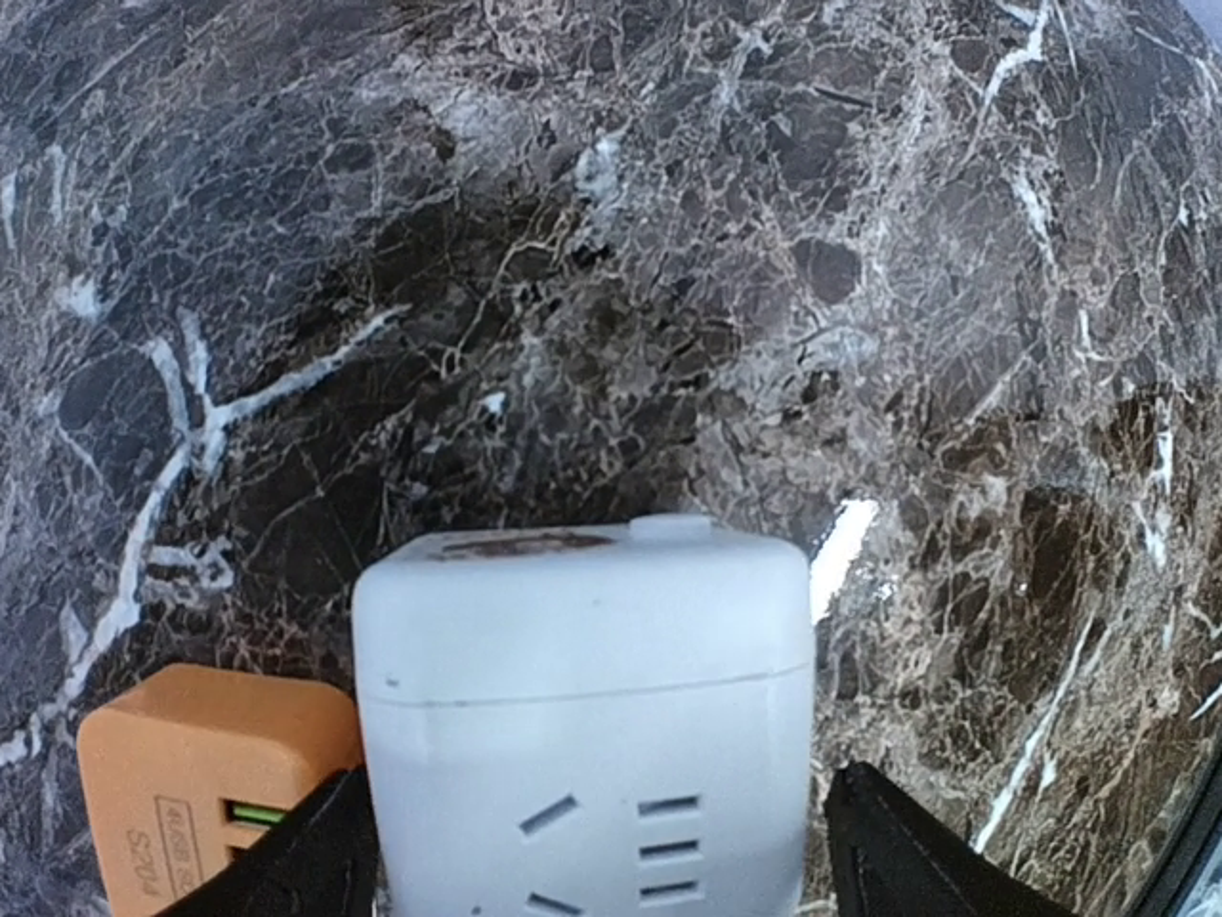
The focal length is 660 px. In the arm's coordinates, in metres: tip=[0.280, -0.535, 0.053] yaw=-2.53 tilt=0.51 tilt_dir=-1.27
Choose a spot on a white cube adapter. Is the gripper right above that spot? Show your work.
White cube adapter: pixel (587, 698)
Spot straight below the gripper: (610, 808)
Offset right in the image ≈ -0.007 m
Offset up in the image ≈ 0.027 m
Image right, in the arm's axes = (cos(yaw), sin(yaw)) = (cos(-2.53), sin(-2.53)) = (-0.819, -0.574)
Image up, in the arm's axes = (-sin(yaw), cos(yaw)) = (0.574, -0.819)
Move = offset right × image right + offset up × image up = -0.007 × (-0.819, -0.574) + 0.027 × (0.574, -0.819) = (0.021, -0.018) m
New position = tip + move = (0.280, -0.535) + (0.021, -0.018) = (0.301, -0.553) m
Distance to move = √(0.021² + (-0.018)²) = 0.028 m
Lined up (within 0.02 m)? 0.028 ≥ 0.02, so no
